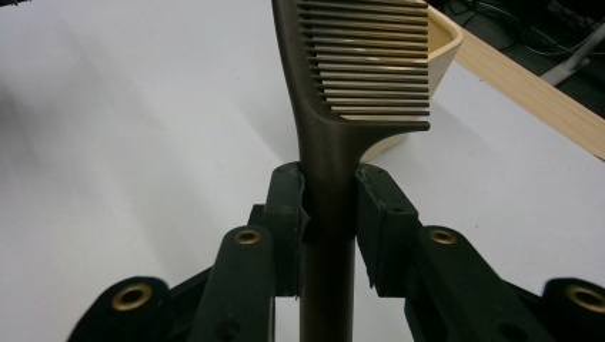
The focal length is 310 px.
> The surface at (30,70) nearer to the lens than the surface at (159,285)?
1: Yes
2: No
2
> Estimate the true distance between the surface at (484,74) and the surface at (159,285).
1: 17.3 inches
2: 28.8 inches
1
> Which is nearer to us in this shot, the surface at (484,74) or the surface at (139,268)?
1: the surface at (139,268)
2: the surface at (484,74)
1
> How far away from the viewer does the surface at (77,70) sit?
1: 6.6 inches
2: 12.8 inches
2
> I need the actual distance from the surface at (139,268) to the surface at (27,63), not the on-screen one.
1: 44.5 inches
2: 21.8 inches
3: 10.7 inches
4: 91.0 inches
3
